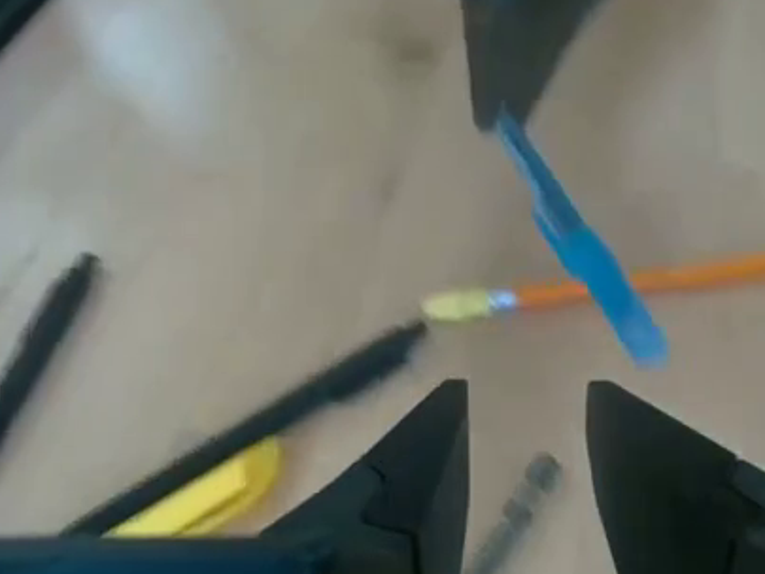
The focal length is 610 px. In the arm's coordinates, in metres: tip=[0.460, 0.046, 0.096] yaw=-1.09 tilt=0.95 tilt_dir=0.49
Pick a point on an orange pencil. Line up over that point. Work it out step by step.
Orange pencil: at (716, 270)
Going straight down, the gripper lands at: (506, 548)
Offset right in the image ≈ 0.087 m
Offset up in the image ≈ 0.104 m
Image right, in the arm's axes = (cos(yaw), sin(yaw)) = (cos(-1.09), sin(-1.09)) = (0.462, -0.887)
Image up, in the arm's axes = (-sin(yaw), cos(yaw)) = (0.887, 0.462)
Move = offset right × image right + offset up × image up = 0.087 × (0.462, -0.887) + 0.104 × (0.887, 0.462) = (0.132, -0.029) m
New position = tip + move = (0.460, 0.046) + (0.132, -0.029) = (0.592, 0.017) m
Length of the move = √(0.132² + (-0.029)²) = 0.135 m
Lined up already (within 0.02 m)? 0.135 ≥ 0.02, so no
